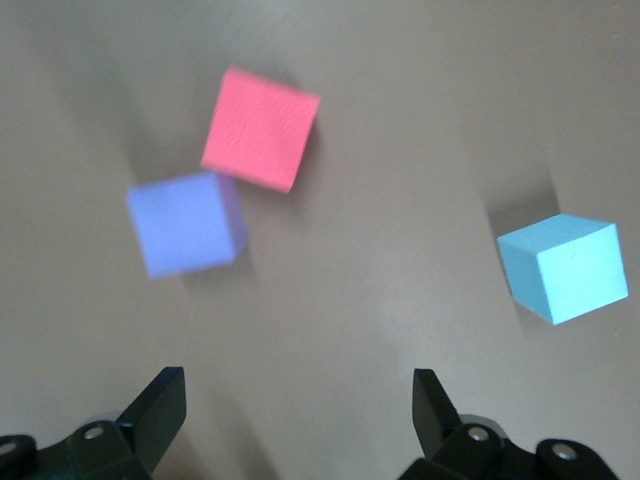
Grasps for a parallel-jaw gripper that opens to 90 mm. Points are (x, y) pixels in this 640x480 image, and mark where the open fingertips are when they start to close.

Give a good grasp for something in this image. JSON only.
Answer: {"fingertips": [[207, 116], [318, 152]]}

